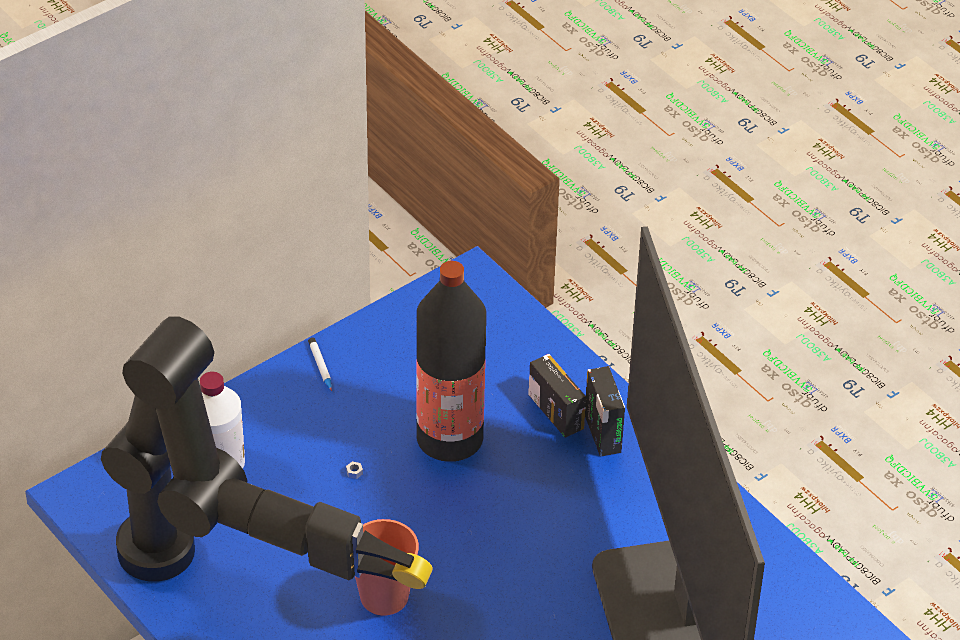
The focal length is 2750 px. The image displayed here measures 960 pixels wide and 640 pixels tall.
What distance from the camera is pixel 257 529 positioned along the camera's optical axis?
320.6cm

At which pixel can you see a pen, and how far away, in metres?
(320,362), 3.682 metres

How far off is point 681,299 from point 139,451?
183.2cm

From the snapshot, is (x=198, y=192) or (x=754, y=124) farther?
(x=754, y=124)

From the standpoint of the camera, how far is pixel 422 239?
16.477 ft

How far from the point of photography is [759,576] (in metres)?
2.946

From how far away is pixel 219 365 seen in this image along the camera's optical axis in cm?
410.6

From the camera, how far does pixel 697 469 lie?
10.346ft

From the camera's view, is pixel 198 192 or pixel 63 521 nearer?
pixel 63 521

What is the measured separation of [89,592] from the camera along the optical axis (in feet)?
13.904

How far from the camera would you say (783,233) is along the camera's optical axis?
5.048m

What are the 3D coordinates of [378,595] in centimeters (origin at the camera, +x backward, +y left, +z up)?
(-336.5, 12.4, -33.7)

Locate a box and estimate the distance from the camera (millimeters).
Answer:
[557,395], 3576 millimeters

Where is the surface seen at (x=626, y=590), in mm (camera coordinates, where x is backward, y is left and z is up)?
(-3423, -182, -337)

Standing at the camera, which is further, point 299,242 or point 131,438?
point 299,242

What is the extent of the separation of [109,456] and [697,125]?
7.215ft

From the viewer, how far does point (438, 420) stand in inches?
138.72

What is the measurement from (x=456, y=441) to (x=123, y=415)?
0.687 metres

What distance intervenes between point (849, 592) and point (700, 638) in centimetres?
20.9
